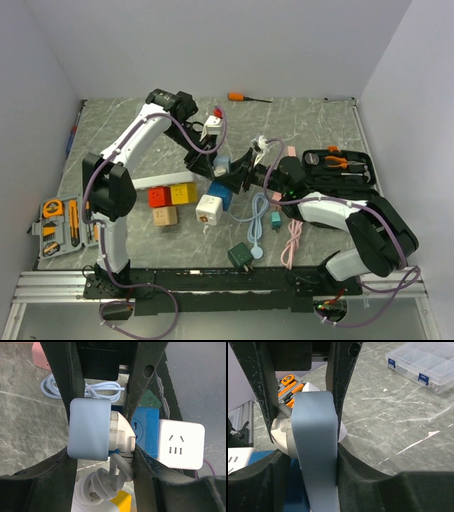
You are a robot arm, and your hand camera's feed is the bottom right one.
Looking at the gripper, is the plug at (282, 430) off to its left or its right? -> Left
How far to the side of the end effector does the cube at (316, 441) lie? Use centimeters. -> Right 0.4 cm
